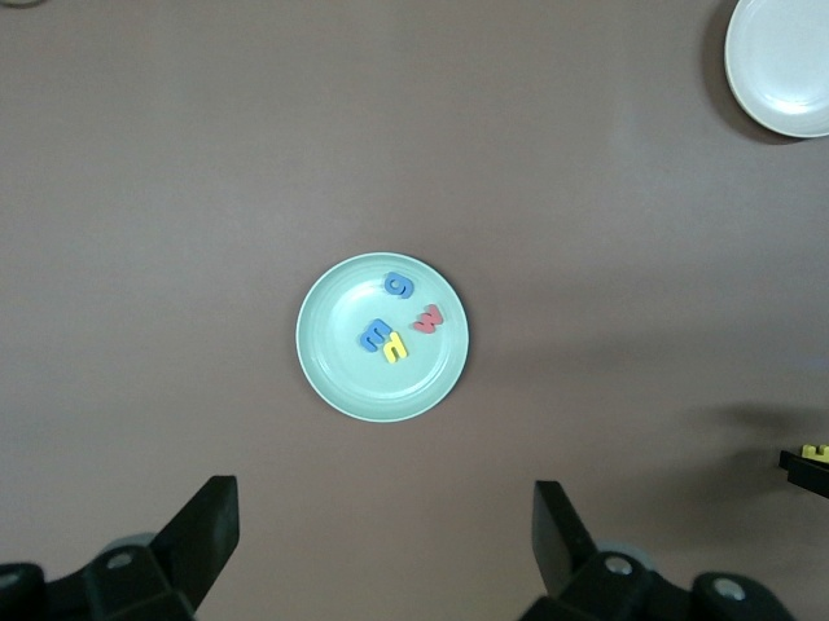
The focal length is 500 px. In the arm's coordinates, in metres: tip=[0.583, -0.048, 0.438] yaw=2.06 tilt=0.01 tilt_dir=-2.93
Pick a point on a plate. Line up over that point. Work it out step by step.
Plate: at (381, 324)
Spot straight below the gripper: (409, 338)
Gap right in the image ≈ -0.034 m
Gap up in the image ≈ 0.018 m
Image right, in the arm's axes = (cos(yaw), sin(yaw)) = (cos(2.06), sin(2.06)) = (-0.470, 0.883)
Image up, in the arm's axes = (-sin(yaw), cos(yaw)) = (-0.883, -0.470)
Move = gap right * image right + gap up * image up = -0.034 * (-0.470, 0.883) + 0.018 * (-0.883, -0.470) = (0.000, -0.038) m
Goal = tip + move = (0.583, -0.048) + (0.000, -0.038) = (0.583, -0.086) m
Distance to move = sqrt(0.000^2 + (-0.038)^2) = 0.038 m
Lined up to begin with (within 0.02 m)? 0.038 >= 0.02, so no
